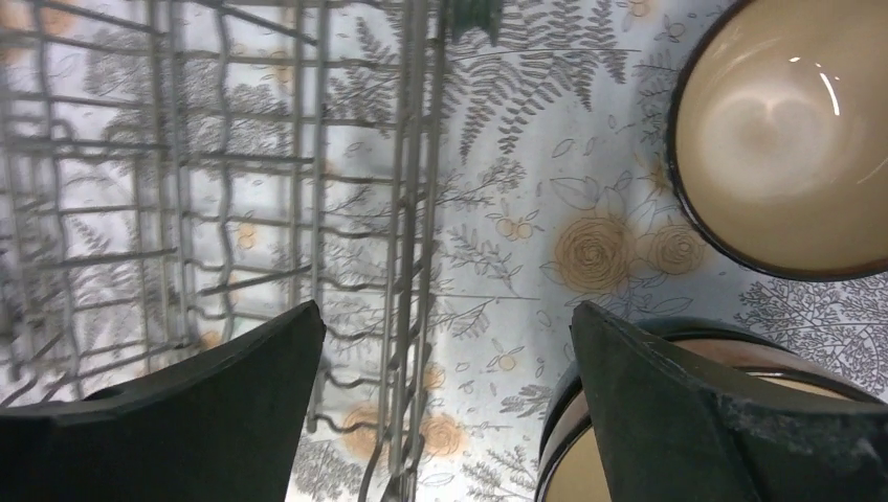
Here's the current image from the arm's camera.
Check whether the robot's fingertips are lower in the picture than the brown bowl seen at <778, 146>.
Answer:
Yes
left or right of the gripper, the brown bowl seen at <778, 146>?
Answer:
Right
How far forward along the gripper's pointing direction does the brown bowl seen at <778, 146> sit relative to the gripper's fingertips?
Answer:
Around 3.4 inches
